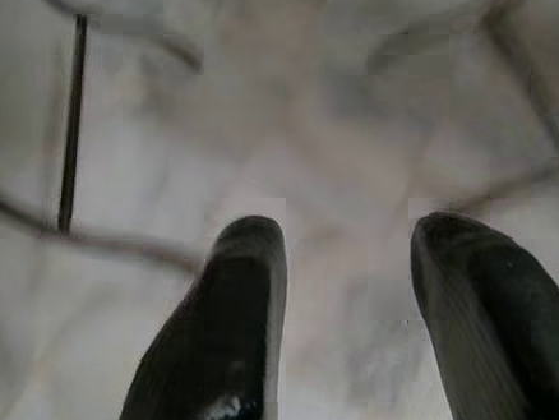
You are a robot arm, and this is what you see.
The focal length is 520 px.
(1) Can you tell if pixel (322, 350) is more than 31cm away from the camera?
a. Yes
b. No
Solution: a
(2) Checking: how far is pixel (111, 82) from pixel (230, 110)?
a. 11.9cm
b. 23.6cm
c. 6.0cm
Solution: b
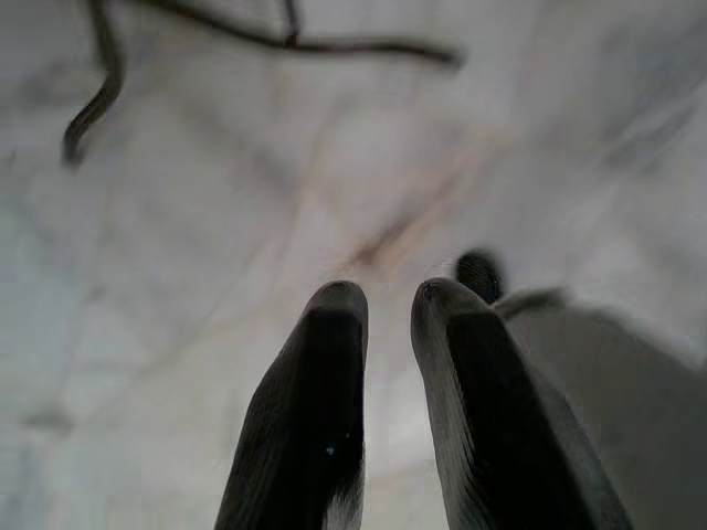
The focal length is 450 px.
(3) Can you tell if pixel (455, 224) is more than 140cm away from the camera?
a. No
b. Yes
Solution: a
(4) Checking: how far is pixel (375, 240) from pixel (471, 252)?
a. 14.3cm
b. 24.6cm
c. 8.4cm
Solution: a
